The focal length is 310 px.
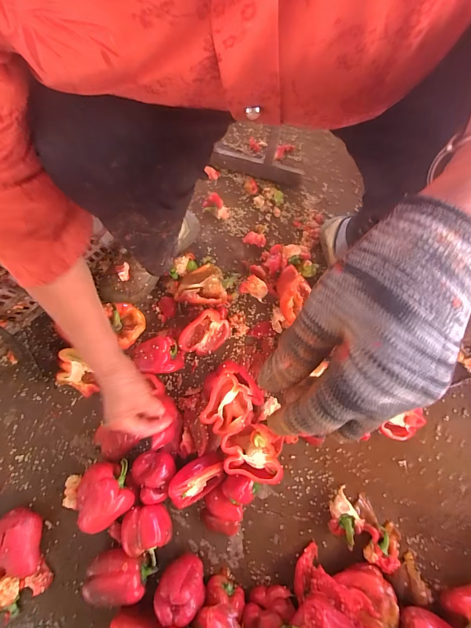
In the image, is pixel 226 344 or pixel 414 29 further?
pixel 226 344

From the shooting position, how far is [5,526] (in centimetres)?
54.5

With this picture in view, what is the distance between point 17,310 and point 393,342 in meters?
0.705

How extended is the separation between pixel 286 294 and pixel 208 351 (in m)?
0.200

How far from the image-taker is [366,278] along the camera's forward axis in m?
0.135

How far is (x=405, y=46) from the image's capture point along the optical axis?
0.170 m

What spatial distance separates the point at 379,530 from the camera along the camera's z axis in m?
0.587

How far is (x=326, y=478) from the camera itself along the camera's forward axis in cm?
61.4

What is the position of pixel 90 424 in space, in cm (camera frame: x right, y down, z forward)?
(-29.8, 22.5, 63.7)

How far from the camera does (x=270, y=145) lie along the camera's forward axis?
0.665m

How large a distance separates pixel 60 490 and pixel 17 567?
12.2 cm

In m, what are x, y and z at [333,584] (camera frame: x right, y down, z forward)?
(0.169, 0.466, 0.535)

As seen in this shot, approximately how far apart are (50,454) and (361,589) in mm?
615

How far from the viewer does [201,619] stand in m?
0.502

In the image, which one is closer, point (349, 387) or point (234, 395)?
point (349, 387)

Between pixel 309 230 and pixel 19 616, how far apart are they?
928 millimetres

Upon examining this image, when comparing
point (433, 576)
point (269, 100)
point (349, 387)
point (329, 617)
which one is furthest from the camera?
point (433, 576)

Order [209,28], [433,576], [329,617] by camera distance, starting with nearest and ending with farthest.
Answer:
[209,28] → [329,617] → [433,576]

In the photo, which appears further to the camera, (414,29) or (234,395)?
(234,395)

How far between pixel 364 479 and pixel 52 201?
0.689 m

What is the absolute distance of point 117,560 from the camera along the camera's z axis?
536 millimetres

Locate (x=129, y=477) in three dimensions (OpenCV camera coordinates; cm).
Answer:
(-19.7, 30.5, 57.9)

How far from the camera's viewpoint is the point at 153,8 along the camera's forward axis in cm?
15.9
